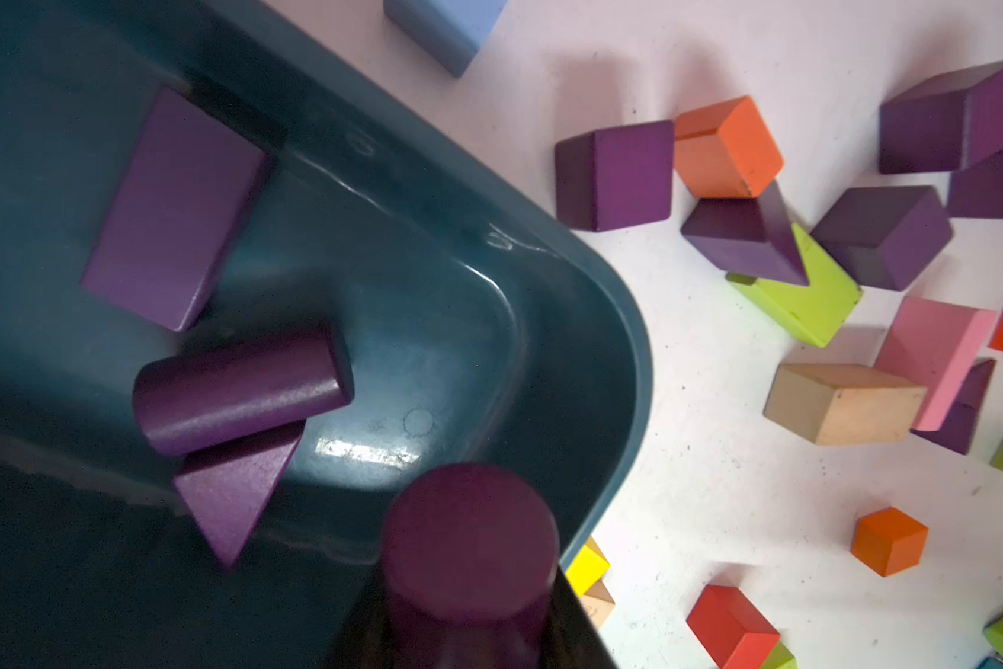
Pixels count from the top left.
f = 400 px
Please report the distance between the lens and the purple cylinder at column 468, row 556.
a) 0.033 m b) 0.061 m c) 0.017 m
b) 0.061 m

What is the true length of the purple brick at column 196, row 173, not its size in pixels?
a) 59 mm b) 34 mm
a) 59 mm

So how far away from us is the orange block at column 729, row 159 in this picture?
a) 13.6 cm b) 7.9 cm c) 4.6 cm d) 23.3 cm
a) 13.6 cm

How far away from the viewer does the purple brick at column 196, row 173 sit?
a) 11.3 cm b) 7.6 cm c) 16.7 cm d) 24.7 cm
a) 11.3 cm

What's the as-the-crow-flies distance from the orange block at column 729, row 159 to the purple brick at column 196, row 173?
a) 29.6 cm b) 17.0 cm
b) 17.0 cm

